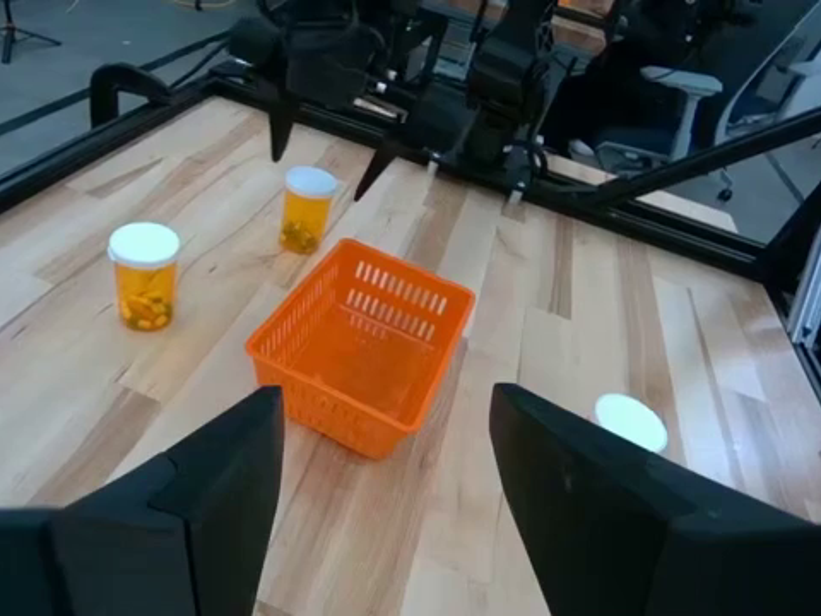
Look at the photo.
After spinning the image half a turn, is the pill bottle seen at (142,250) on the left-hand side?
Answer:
no
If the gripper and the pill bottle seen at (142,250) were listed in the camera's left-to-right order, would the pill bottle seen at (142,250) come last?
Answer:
no
